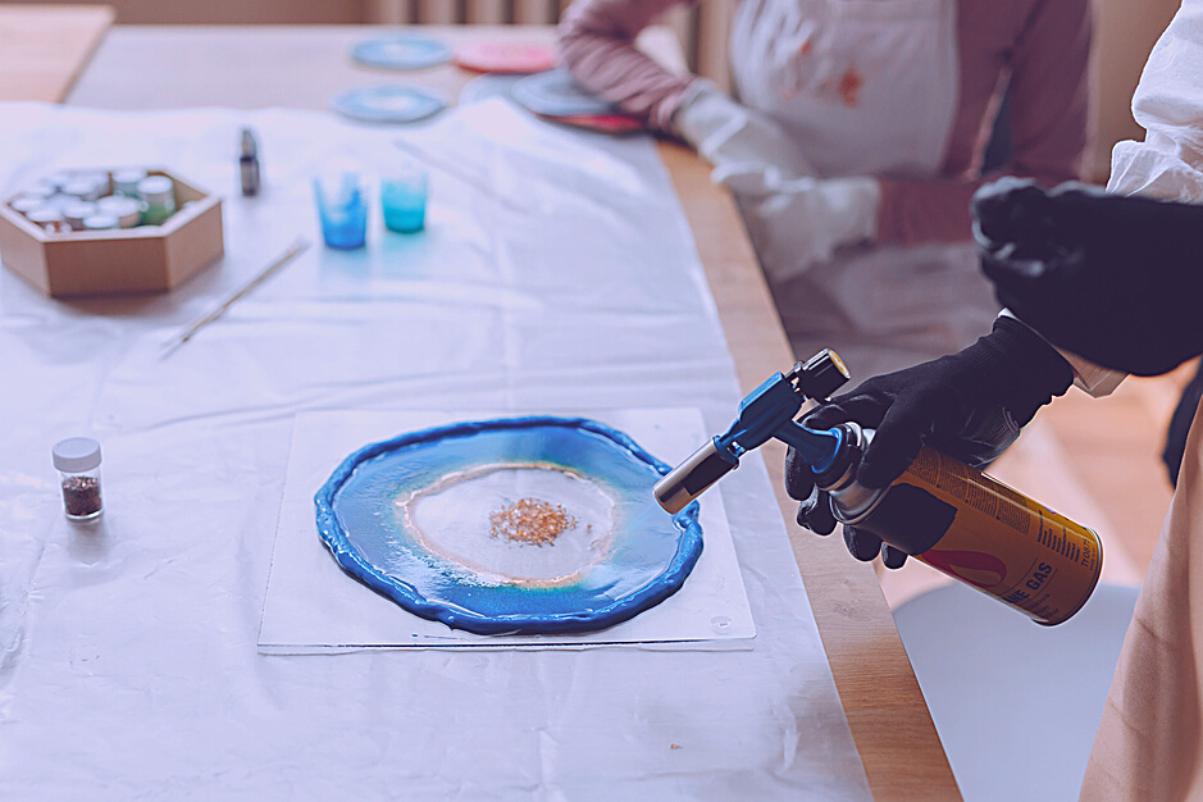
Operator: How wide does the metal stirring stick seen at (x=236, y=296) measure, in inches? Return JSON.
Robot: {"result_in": 0.2}
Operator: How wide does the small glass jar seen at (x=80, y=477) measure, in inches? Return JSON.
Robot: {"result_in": 1.1}
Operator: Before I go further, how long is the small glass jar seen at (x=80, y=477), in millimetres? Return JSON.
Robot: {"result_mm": 59}
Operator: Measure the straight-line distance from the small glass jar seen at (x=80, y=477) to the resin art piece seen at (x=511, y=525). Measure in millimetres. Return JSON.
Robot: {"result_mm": 304}
